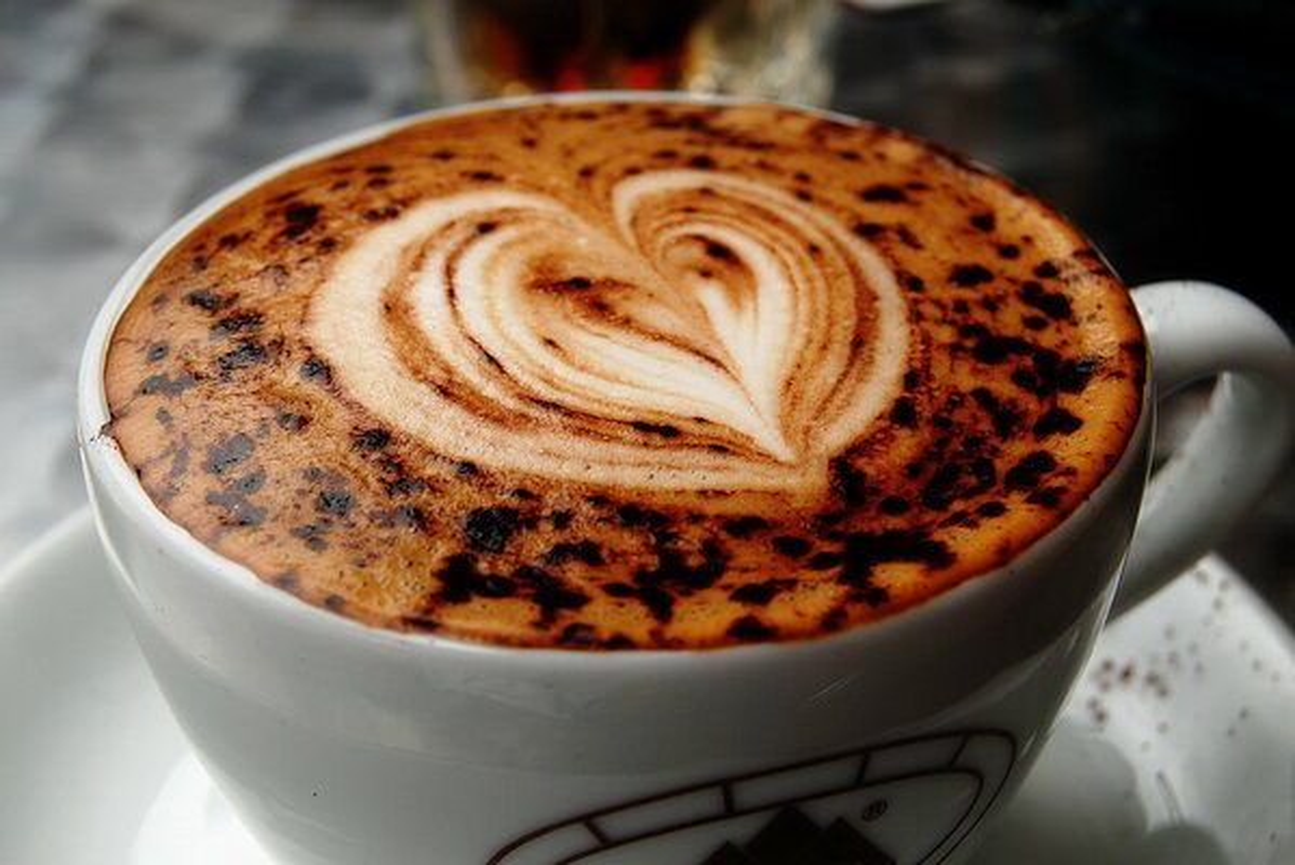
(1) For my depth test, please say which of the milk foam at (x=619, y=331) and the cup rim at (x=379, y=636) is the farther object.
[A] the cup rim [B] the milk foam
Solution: [B] the milk foam
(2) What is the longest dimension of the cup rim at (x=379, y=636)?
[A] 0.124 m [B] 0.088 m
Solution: [B] 0.088 m
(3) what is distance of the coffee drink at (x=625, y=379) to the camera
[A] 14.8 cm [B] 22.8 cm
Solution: [B] 22.8 cm
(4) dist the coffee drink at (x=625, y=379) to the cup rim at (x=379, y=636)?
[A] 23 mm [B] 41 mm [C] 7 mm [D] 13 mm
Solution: [B] 41 mm
